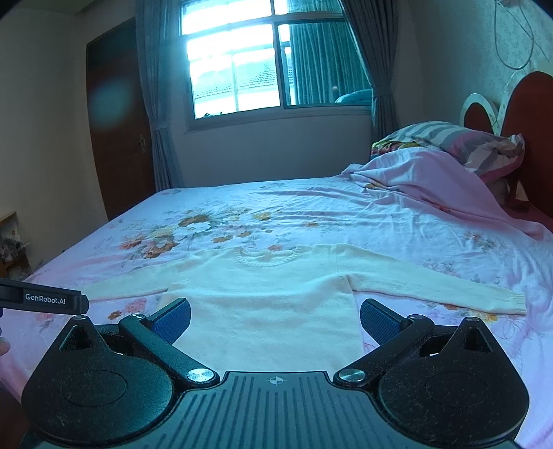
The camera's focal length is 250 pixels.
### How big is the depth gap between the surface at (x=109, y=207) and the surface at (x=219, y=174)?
1.1 ft

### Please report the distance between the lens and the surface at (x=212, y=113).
7.2 ft

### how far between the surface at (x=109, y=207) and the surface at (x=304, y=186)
8.1 ft

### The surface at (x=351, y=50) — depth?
6.1 ft

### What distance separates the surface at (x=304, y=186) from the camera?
4.1 ft

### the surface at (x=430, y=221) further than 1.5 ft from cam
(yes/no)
yes

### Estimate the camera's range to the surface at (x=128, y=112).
6.8 ft

